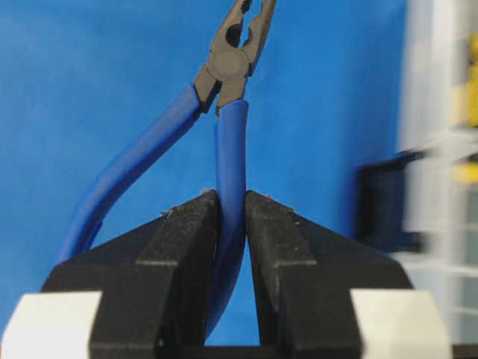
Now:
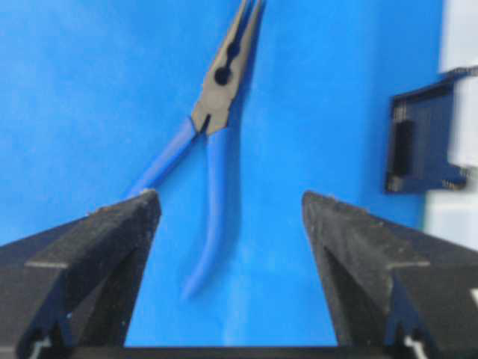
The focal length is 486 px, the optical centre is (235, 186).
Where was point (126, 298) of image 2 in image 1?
on the gripper
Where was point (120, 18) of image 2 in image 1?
[139, 84]
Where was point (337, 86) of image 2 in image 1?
[321, 160]
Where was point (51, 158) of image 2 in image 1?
[63, 199]
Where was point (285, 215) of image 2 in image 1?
hidden
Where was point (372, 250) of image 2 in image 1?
on the gripper
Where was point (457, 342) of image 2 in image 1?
on the gripper
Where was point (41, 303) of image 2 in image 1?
on the gripper
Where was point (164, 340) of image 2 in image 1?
out of view
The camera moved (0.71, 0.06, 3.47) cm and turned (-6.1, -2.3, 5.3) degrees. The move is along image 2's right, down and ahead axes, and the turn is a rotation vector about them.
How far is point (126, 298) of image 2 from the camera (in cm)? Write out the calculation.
In image 1: it moves with the camera, so can't triangulate
Depth ≈ 12.5 cm
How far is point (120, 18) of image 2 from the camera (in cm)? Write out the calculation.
In image 1: (139, 84)
Lens distortion: small
Corrected for the turn = (139, 84) rotated by (6.1, 2.3, -5.3) degrees = (145, 38)
Disparity in x = 145 - 120 = 25 px
Pixels from centre = 145 - 235 = -90 px
Depth = (focal length × move right - pixels from centre × move ahead) / disparity = (486 × 0.71 - (-90) × 3.47) / 25 = (345.06 - (-312.3)) / 25 = 657.36 / 25 = 26.3 cm
